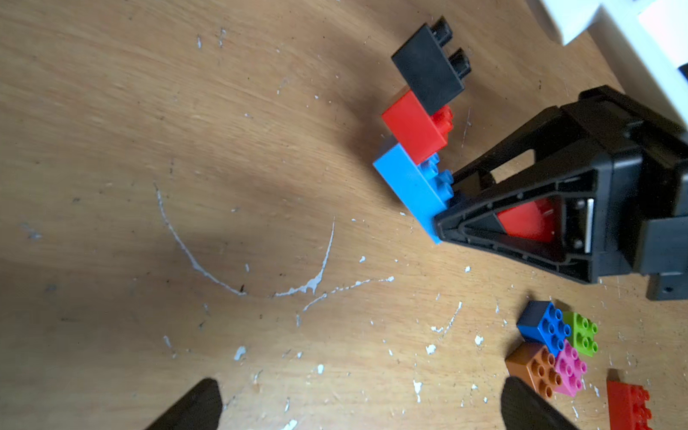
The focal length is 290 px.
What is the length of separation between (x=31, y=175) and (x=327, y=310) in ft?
0.500

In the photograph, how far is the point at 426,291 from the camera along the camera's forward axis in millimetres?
213

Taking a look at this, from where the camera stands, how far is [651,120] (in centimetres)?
12.0

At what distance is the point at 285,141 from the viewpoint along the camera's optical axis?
189 mm

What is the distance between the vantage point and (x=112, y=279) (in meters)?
0.136

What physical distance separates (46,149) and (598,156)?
0.795 ft

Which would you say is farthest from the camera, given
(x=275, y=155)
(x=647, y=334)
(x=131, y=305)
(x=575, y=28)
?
(x=647, y=334)

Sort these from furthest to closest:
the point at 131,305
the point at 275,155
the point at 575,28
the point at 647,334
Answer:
1. the point at 647,334
2. the point at 275,155
3. the point at 131,305
4. the point at 575,28

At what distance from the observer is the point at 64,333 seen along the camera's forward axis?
4.90 inches

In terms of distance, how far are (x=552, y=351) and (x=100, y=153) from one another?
1.099ft

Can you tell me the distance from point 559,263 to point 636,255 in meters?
0.029

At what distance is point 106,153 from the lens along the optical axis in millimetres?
146

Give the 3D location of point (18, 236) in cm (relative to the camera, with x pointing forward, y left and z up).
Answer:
(12.6, 13.7, -0.9)

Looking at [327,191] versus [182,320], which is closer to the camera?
[182,320]

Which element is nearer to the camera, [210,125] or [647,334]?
[210,125]

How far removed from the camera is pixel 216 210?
0.530 ft

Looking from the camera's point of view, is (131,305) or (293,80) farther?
(293,80)

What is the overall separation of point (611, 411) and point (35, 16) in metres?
0.525

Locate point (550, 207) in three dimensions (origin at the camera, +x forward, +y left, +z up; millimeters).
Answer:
(140, -103, 3)

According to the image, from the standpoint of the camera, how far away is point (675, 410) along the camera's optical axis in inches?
13.71

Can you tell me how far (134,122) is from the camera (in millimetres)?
154

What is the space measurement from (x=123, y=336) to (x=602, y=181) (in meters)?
0.217

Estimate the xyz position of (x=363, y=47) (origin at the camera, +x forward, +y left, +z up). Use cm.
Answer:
(23.8, -1.7, 12.6)
